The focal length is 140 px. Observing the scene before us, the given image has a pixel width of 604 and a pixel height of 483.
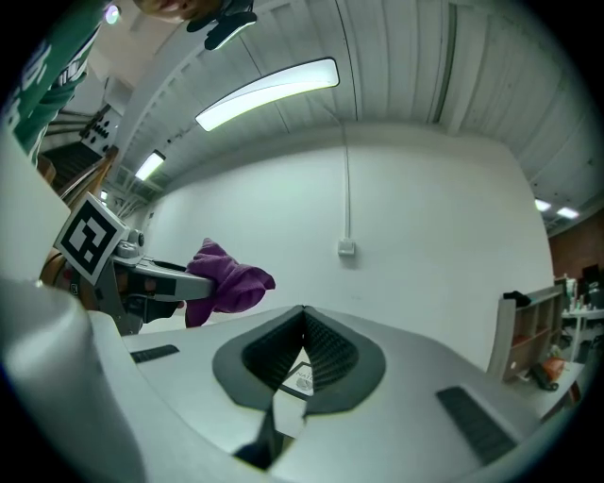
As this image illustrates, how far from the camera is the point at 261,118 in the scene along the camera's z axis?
3.654 feet

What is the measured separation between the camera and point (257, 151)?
1.286 meters

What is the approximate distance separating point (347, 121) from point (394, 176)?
0.769 metres

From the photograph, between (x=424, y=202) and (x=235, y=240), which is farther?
(x=235, y=240)

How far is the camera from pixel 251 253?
920 mm

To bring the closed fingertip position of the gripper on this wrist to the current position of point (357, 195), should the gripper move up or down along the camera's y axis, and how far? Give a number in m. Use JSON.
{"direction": "up", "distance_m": 0.321}

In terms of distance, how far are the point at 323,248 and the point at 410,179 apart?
70.8 centimetres

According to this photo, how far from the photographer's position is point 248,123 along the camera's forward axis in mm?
1159

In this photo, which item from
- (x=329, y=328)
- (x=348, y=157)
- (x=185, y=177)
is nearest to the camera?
(x=329, y=328)

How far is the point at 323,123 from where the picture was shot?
1.124 meters

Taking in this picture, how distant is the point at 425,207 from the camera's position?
668 millimetres

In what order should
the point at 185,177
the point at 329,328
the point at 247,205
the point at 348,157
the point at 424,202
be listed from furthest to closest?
1. the point at 185,177
2. the point at 247,205
3. the point at 348,157
4. the point at 424,202
5. the point at 329,328

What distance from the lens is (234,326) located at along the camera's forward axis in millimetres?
75

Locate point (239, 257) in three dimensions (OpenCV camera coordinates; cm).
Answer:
(-45.6, 12.1, 94.3)

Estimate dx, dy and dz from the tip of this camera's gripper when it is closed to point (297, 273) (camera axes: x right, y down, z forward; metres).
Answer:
(-0.031, 0.134, 0.680)

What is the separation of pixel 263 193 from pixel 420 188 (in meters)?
1.084

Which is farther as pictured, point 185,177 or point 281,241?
point 185,177

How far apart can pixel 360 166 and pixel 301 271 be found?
788 millimetres

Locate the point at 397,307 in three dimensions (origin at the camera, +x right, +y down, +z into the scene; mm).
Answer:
(452, 326, 581)

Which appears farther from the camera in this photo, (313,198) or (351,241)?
(313,198)

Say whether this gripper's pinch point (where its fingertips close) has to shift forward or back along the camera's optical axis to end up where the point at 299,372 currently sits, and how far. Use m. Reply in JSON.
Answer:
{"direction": "forward", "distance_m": 0.318}

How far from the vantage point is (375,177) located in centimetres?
81.6

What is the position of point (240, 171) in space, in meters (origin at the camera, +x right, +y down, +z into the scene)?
(-0.635, -0.679, 1.261)

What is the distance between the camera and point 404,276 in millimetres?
613

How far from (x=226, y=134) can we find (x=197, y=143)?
1.569 ft

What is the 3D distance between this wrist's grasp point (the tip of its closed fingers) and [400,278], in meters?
0.717

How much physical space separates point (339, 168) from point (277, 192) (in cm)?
47.2
